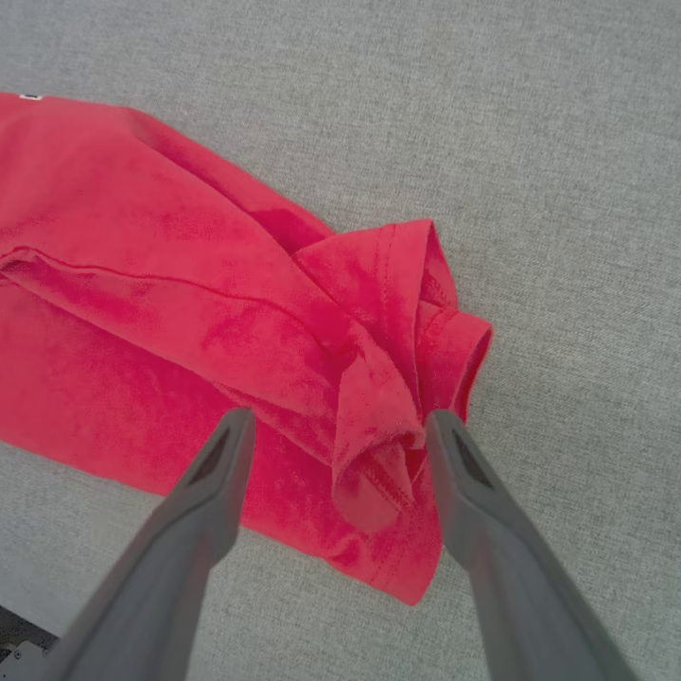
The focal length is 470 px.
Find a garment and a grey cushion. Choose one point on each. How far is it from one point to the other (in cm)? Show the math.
Garment: pixel (4, 252), depth ≈ 18.8 cm
Grey cushion: pixel (663, 157), depth ≈ 17.1 cm
Gap across the image ≈ 26.0 cm
Depth gap = 18.8 − 17.1 = 1.7 cm
Distance = √(gap across the image² + depth gap²) = √(26.0² + 1.7²) = 26.1 cm
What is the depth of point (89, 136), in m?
0.18
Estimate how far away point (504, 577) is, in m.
0.07
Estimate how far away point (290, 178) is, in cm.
19.4
